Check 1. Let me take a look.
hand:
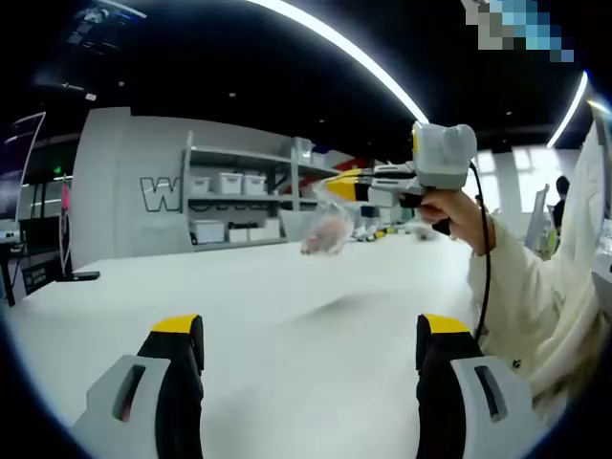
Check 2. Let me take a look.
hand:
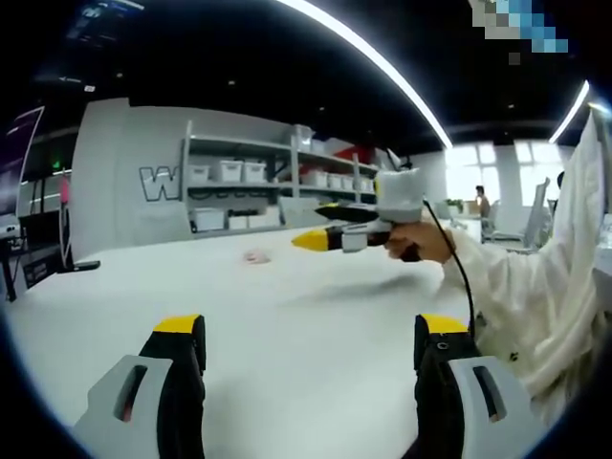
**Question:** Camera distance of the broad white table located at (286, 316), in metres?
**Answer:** 0.22

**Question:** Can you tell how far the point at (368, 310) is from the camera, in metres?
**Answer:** 0.23

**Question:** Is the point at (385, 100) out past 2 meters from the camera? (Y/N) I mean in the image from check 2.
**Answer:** Y.

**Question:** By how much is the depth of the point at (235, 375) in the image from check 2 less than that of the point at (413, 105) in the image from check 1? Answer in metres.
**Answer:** 1.18

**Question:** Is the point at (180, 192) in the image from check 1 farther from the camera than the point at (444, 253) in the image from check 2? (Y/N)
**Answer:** Y.

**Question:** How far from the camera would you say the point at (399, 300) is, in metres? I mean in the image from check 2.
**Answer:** 0.24

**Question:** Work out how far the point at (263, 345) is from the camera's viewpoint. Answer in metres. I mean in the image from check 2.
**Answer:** 0.17

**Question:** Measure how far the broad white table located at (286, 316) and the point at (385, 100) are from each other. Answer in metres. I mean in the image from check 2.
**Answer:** 3.71

